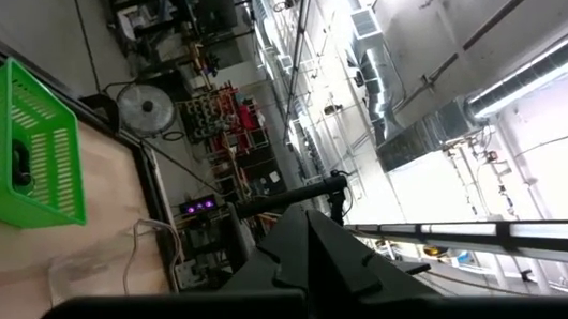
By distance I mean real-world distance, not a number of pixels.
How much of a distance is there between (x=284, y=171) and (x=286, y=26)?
1918 millimetres

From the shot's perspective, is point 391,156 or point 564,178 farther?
point 391,156

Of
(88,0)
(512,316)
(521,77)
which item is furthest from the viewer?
(88,0)

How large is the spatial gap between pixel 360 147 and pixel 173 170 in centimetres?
236.7

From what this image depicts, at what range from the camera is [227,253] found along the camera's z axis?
1146mm

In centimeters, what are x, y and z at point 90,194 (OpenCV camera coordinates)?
(-30.2, 5.4, 53.3)

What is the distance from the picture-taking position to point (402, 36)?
3.474 metres

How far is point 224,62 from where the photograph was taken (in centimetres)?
432.9

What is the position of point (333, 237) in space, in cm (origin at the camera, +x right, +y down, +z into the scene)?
(1.2, 1.8, 8.2)

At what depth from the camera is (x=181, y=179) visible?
3703 millimetres

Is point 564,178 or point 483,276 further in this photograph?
point 483,276

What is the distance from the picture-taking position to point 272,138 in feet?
15.121

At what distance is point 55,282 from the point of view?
0.377 meters

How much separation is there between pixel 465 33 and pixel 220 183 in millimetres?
2971

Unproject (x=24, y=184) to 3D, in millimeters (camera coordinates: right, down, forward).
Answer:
(-286, 28, 372)

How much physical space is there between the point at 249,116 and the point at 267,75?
62.9 cm

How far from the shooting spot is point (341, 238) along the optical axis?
8.2 cm

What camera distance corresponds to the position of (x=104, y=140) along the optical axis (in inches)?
26.04

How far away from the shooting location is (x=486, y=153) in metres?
2.769

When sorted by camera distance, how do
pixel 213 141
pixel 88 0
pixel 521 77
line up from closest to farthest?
1. pixel 521 77
2. pixel 88 0
3. pixel 213 141

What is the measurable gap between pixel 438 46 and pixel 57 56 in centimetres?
291.7

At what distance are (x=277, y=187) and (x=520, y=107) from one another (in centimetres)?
267.0

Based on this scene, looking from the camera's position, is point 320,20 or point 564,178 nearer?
point 564,178
